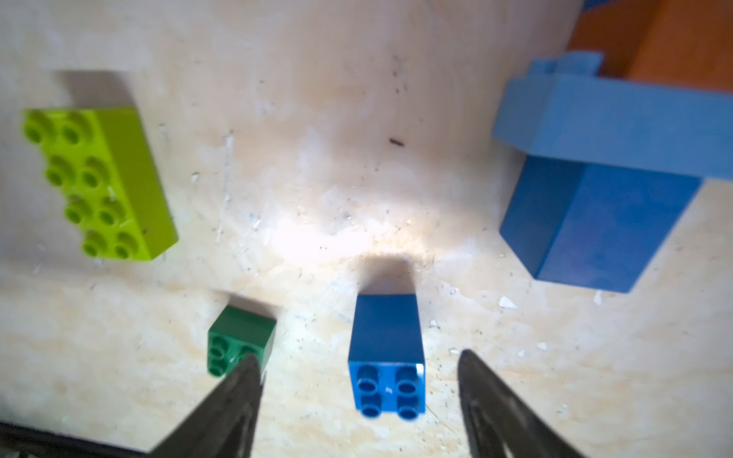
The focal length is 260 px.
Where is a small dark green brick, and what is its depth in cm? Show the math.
Pixel: (240, 333)
Opposite edges: (208, 336), (269, 355)
Size in the image = √((269 − 208)² + (355 − 336)²) = 64 px
Actual size ≈ 3.4 cm
Distance = focal length × actual size ÷ size in the image = 260 × 3.4 ÷ 64 = 13.8 cm
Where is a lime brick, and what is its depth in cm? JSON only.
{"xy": [100, 169], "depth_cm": 10.3}
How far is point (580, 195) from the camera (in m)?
0.077
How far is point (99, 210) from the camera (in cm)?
10.8
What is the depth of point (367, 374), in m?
0.104
